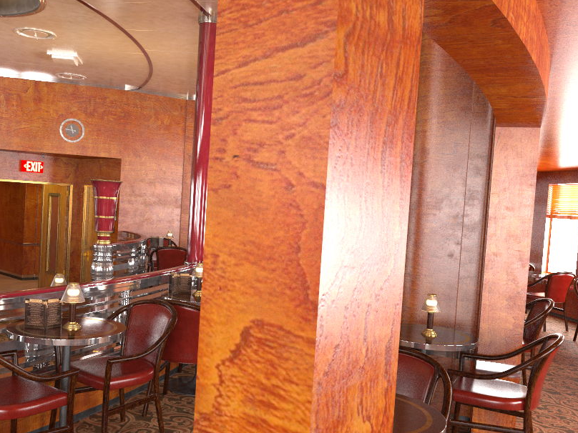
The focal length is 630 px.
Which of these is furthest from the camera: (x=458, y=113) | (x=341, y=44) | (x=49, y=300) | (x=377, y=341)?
(x=458, y=113)

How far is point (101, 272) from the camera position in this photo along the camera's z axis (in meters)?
7.35

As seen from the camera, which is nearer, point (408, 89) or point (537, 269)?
point (408, 89)

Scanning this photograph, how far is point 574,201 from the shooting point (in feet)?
32.3

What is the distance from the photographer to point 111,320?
371 cm

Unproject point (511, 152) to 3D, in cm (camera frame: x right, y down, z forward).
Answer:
(142, -41, 413)

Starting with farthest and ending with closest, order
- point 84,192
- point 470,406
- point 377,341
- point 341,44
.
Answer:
point 84,192 > point 470,406 > point 377,341 > point 341,44

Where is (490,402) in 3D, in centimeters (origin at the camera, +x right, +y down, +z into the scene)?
(114, 106, 362)

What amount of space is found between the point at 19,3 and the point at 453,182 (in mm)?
4596

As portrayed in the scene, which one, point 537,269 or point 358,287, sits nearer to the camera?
point 358,287

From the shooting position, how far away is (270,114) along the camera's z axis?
1124mm

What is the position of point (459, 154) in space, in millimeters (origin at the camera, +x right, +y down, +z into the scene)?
(1201, -435, 4547)

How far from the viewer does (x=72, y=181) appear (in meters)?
11.1

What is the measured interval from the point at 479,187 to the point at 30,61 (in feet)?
21.9

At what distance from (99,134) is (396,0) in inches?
375

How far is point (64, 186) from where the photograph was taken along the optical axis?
11235mm

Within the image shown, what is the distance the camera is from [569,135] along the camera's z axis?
19.2ft

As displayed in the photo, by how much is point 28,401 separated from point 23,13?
181 inches

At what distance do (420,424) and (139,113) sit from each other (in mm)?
8990

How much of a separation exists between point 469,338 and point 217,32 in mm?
3194

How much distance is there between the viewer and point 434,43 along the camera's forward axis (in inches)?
181

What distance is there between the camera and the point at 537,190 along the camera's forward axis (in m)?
10.6

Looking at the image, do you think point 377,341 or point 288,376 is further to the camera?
point 377,341
